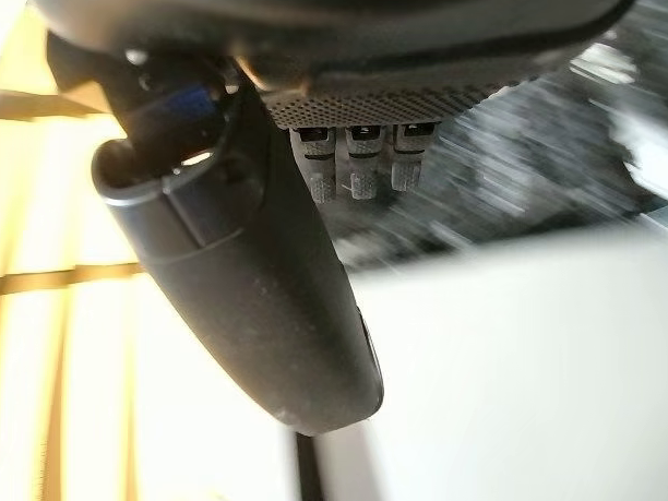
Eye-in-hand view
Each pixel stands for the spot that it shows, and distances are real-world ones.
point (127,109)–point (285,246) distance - 3.2 centimetres
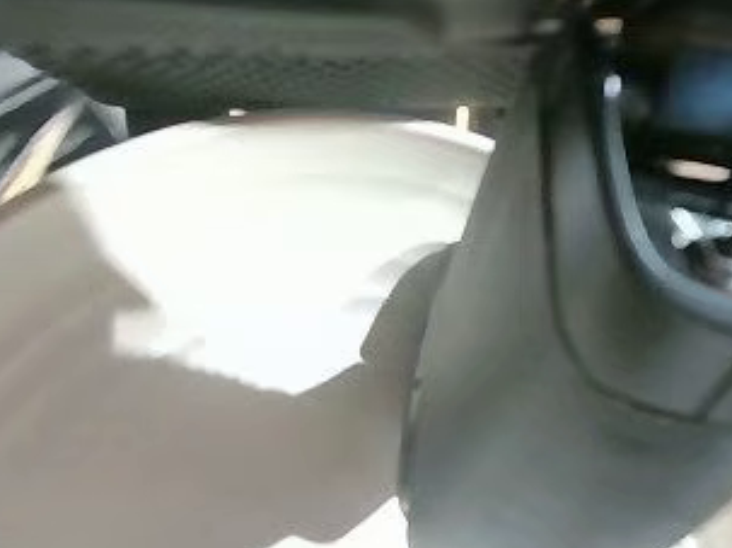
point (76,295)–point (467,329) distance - 5.6 centimetres
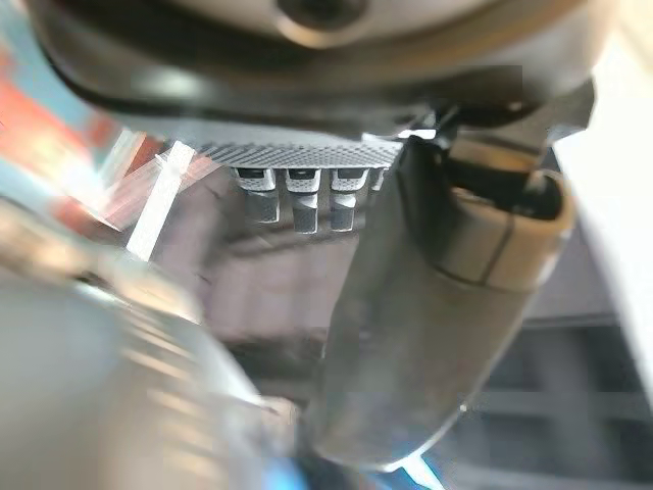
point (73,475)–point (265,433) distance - 11.0 centimetres
